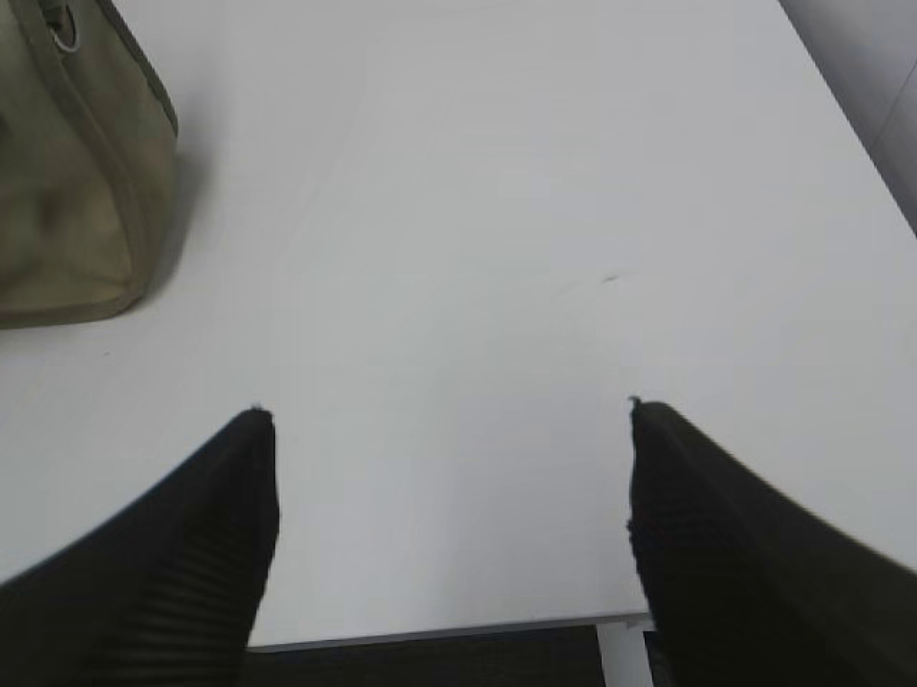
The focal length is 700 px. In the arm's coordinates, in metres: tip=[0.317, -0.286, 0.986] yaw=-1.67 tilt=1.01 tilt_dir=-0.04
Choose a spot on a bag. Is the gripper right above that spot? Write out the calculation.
Bag: at (88, 115)
Going straight down, the gripper lands at: (492, 645)
Offset right in the picture ≈ -0.180 m
Offset up in the picture ≈ 0.224 m
Picture right, in the arm's axes = (cos(yaw), sin(yaw)) = (cos(-1.67), sin(-1.67)) = (-0.099, -0.995)
Picture up, in the arm's axes = (-sin(yaw), cos(yaw)) = (0.995, -0.099)
Move = offset right × picture right + offset up × picture up = -0.180 × (-0.099, -0.995) + 0.224 × (0.995, -0.099) = (0.241, 0.157) m
Target = tip + move = (0.317, -0.286) + (0.241, 0.157) = (0.558, -0.129) m
Length of the move = √(0.241² + 0.157²) = 0.288 m
Lined up (within 0.02 m)? 0.288 ≥ 0.02, so no
